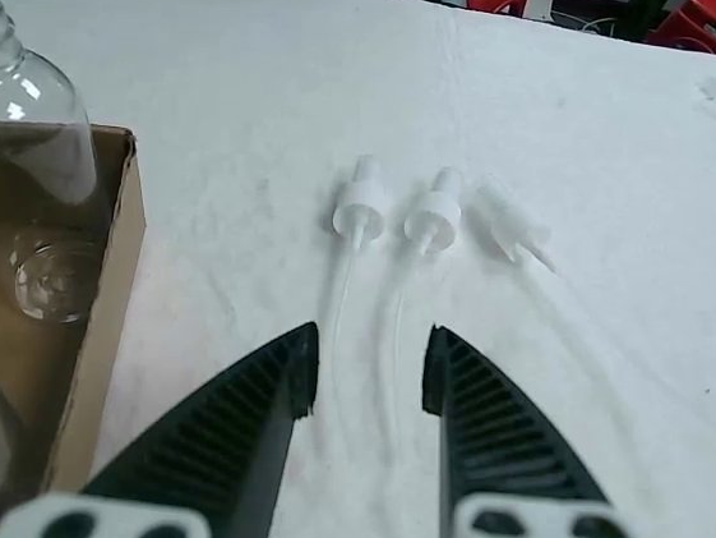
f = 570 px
How far is the point at (x=576, y=123) from where the picture was taken?
0.352 m

What's the distance to the point at (x=369, y=197) from the camera position?
0.265 m

Guess how far the point at (x=393, y=500) is from the lens.
0.201 m

Depth of the point at (x=626, y=132) minus depth of the point at (x=402, y=450)?
0.146 m

camera to the point at (x=350, y=384) distance pls
0.222 m

Depth estimate for the point at (x=398, y=45), please.
0.368 m

